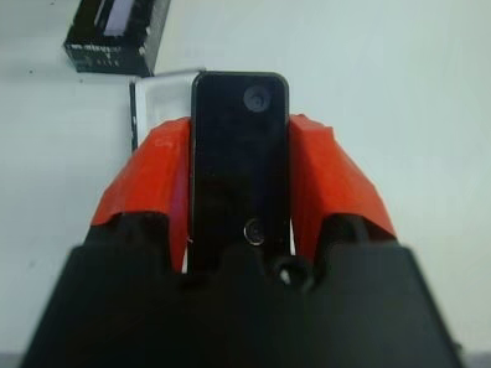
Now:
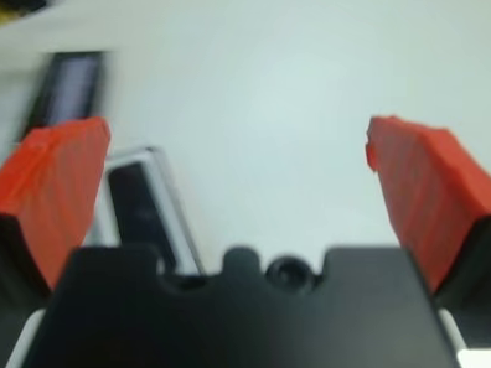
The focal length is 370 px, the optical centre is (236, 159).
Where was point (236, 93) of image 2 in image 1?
[316, 7]
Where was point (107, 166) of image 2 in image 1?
[154, 86]
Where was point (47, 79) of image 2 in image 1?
out of view
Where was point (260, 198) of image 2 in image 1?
hidden
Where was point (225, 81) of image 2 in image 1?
out of view
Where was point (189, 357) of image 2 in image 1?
on the gripper
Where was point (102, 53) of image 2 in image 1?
out of view
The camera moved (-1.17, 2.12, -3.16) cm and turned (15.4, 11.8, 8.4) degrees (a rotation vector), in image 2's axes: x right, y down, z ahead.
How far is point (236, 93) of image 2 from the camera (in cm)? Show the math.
In image 1: (316, 7)
Lens distortion: small
With the camera's turn undone = (316, 7) rotated by (-15.4, -11.8, -8.4) degrees = (222, 112)
Shift in y = 112 − 93 = 19 px
Pixels from centre = 112 − 159 = -47 px
Depth = (focal length × move down − pixels from centre × move ahead) ÷ shift = (370 × 2.12 − (-47) × (-3.16)) ÷ 19 = (784.4 − 148.52) ÷ 19 = 635.88 ÷ 19 = 33.5 cm
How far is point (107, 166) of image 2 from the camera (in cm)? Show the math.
In image 1: (154, 86)
Lens distortion: small
With the camera's turn undone = (154, 86) rotated by (-15.4, -11.8, -8.4) degrees = (67, 204)
Shift in x = 67 − 107 = -40 px
Pixels from centre = 67 − 236 = -169 px
Depth = (focal length × move right − pixels from centre × move ahead) ÷ shift = (370 × (-1.17) − (-169) × (-3.16)) ÷ (-40) = (-432.9 − 534.04) ÷ (-40) = -966.94 ÷ (-40) = 24.2 cm
